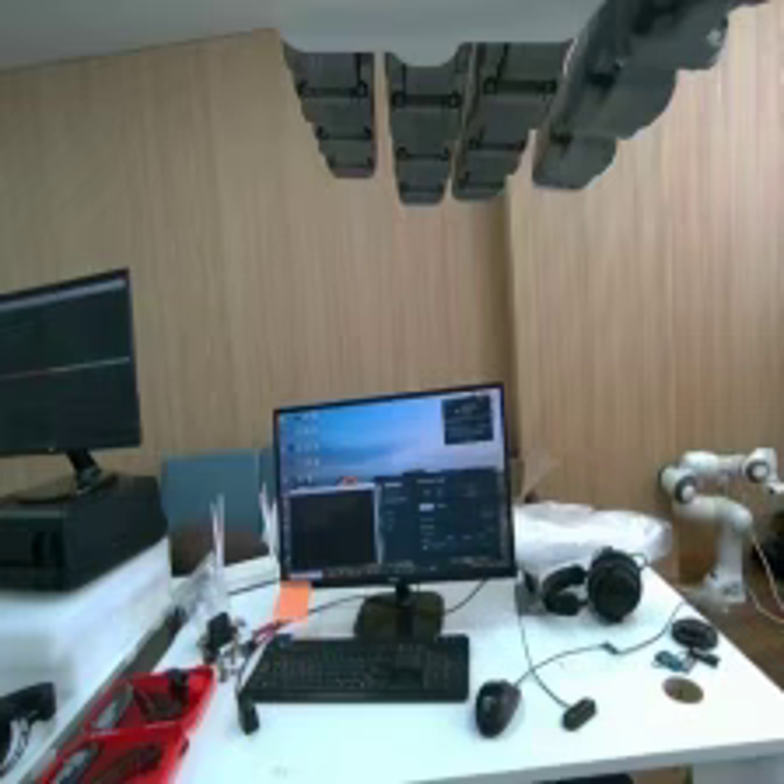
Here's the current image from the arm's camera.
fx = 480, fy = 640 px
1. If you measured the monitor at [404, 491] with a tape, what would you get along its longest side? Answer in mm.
about 534 millimetres
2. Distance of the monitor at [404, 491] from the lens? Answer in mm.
about 1089 millimetres
